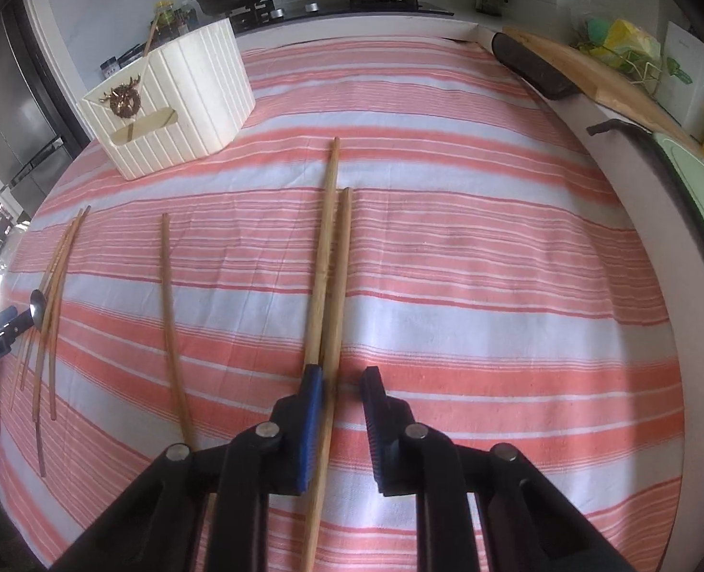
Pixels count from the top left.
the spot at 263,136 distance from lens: 240 millimetres
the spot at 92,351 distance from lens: 147 millimetres
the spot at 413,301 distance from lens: 146 millimetres
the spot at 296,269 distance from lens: 163 millimetres
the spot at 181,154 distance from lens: 236 millimetres
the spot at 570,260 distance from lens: 148 millimetres
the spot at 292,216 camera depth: 185 millimetres
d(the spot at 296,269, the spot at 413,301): 66 millimetres
